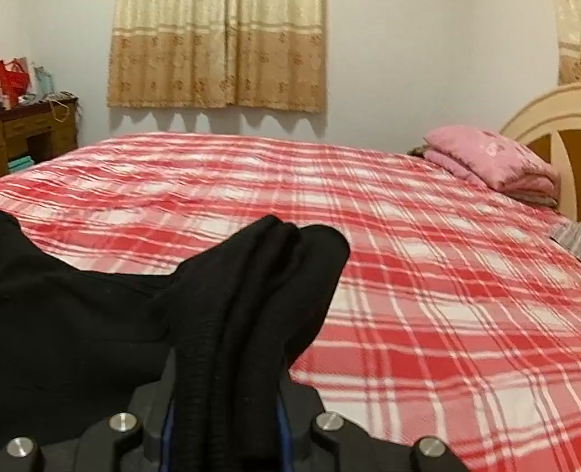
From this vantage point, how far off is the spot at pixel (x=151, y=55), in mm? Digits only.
1991
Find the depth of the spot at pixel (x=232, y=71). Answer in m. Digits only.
2.032
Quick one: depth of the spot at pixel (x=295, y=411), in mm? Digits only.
81
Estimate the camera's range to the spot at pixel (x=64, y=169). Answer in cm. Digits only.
71.4
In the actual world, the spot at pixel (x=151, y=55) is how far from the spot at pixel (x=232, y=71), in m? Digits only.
0.590
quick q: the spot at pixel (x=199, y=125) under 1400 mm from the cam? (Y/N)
N.
